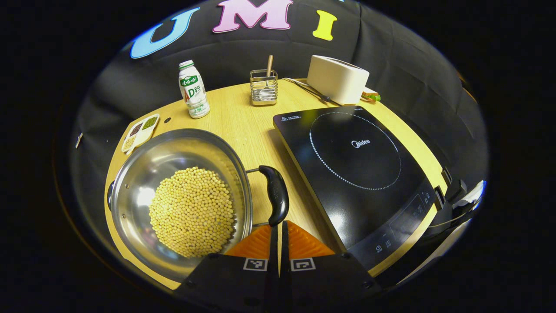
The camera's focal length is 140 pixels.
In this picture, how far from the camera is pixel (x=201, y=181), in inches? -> Pixel (x=201, y=181) sits about 8.4 inches away.
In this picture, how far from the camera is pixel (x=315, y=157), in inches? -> Pixel (x=315, y=157) sits about 7.8 inches away.
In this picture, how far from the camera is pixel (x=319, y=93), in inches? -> Pixel (x=319, y=93) sits about 17.3 inches away.
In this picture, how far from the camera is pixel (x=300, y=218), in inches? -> Pixel (x=300, y=218) sits about 7.6 inches away.
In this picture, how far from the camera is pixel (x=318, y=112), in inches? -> Pixel (x=318, y=112) sits about 10.5 inches away.
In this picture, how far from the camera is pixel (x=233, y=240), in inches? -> Pixel (x=233, y=240) sits about 6.3 inches away.
